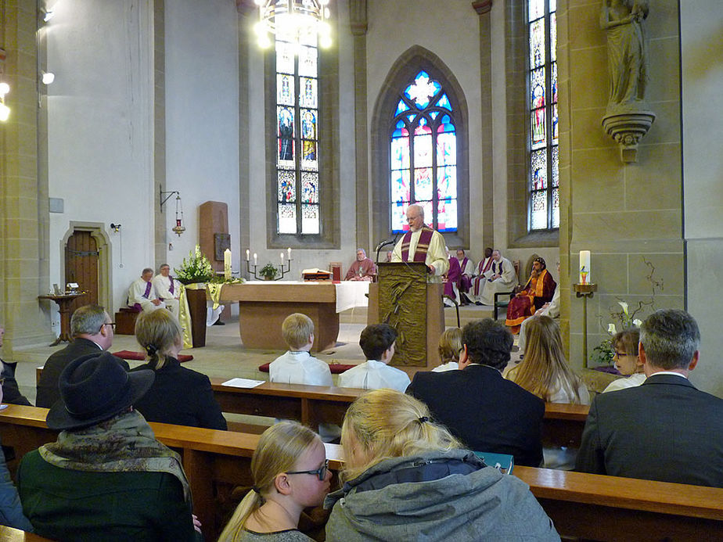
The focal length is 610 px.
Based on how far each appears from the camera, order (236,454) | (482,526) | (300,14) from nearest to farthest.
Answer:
(482,526) < (236,454) < (300,14)

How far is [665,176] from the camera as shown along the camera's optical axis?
5598mm

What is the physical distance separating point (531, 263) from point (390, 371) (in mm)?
9680

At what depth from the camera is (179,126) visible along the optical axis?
39.9 feet

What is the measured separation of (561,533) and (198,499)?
1380 mm

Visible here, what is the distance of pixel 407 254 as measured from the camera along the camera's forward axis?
6832 mm

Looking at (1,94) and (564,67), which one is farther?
(1,94)

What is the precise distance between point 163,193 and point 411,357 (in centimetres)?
727

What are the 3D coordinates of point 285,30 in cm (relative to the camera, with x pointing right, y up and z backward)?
(-89, 285, -727)

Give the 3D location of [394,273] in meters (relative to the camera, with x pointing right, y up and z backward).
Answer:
(0.34, -0.02, -6.25)

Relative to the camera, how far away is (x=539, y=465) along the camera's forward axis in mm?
2438

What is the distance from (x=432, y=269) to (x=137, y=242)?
7011mm

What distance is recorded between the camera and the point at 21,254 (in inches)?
349

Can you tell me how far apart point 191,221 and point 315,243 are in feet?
11.6

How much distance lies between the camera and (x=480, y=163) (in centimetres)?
1397

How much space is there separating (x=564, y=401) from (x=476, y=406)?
94 centimetres

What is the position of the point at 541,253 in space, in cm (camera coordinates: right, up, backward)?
(369, 35, -1262)

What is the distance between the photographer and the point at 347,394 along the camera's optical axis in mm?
3246

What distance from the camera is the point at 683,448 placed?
1929 mm

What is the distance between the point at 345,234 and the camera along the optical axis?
49.7 feet

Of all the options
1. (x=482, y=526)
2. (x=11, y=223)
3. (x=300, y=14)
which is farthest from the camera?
(x=11, y=223)

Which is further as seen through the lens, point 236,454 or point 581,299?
point 581,299

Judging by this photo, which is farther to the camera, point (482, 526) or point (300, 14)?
point (300, 14)
